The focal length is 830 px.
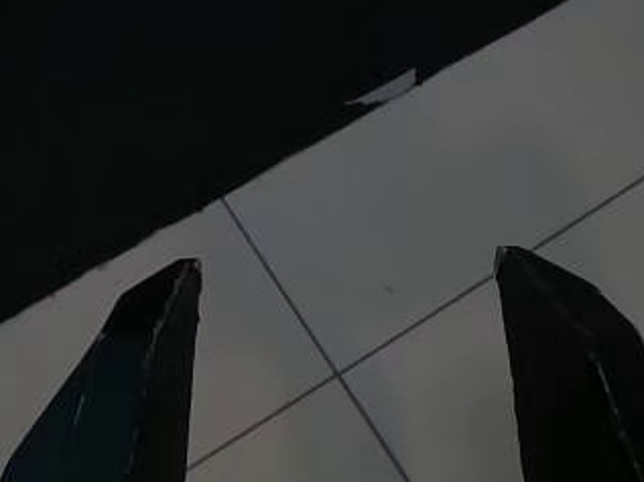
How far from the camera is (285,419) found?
75.1cm

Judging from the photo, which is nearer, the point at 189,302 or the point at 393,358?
the point at 189,302

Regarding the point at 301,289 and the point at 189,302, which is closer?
the point at 189,302

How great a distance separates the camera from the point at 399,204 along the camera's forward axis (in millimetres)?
833

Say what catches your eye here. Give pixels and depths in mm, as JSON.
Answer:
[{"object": "black mat", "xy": [96, 19], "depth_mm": 937}]

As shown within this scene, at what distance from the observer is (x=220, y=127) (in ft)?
2.875

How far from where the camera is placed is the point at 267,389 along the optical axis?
30.03 inches

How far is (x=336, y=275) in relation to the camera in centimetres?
80.5

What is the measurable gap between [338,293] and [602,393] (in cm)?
71.7

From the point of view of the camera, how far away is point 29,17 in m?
0.942

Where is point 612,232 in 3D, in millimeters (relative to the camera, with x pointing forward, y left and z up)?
(818, -279, 8)

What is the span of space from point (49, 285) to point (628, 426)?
78.7 centimetres

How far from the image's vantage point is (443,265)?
80.7cm

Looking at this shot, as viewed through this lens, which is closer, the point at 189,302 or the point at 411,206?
the point at 189,302

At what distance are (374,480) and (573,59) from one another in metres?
0.487

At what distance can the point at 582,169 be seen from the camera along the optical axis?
846mm

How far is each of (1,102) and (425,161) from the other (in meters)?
0.464

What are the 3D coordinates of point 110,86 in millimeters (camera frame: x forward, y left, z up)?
(900, 231, 169)
